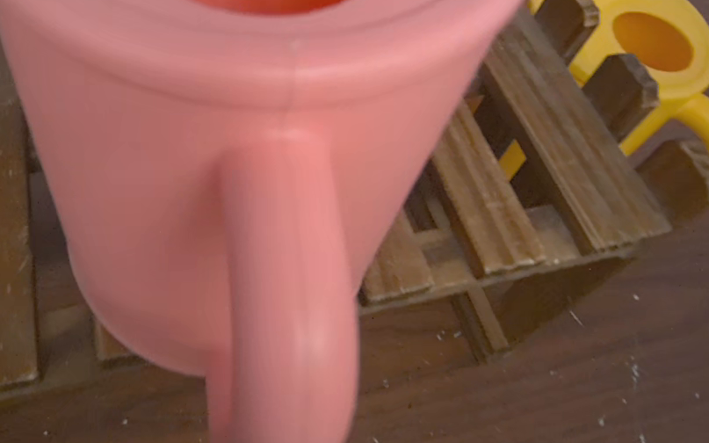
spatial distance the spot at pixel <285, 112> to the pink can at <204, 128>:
1.1 cm
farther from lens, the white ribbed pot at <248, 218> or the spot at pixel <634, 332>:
Not in this picture
